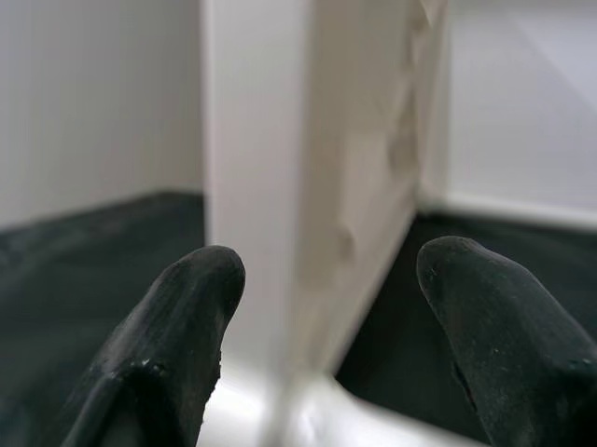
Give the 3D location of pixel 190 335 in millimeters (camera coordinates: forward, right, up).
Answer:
(67, -19, -21)

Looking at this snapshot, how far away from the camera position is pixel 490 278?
0.240 ft

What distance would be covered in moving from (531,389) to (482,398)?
1.3 centimetres

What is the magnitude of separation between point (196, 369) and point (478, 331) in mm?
53

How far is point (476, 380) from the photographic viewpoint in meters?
0.072

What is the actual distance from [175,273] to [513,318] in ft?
0.206

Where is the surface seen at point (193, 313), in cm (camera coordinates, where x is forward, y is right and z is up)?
(6.9, -1.9, -1.7)

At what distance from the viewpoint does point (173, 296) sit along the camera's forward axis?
7.0 centimetres

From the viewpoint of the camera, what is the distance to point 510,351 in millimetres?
64

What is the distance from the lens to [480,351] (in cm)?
7.1

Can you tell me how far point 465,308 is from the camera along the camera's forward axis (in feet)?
0.254

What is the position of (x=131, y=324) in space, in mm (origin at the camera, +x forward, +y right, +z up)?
(63, -28, -18)

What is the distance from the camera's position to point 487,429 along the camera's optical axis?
0.073 m

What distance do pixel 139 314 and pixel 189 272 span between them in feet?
0.048

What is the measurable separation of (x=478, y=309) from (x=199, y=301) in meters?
0.054

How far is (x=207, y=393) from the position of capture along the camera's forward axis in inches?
2.96

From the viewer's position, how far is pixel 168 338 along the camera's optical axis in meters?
0.062
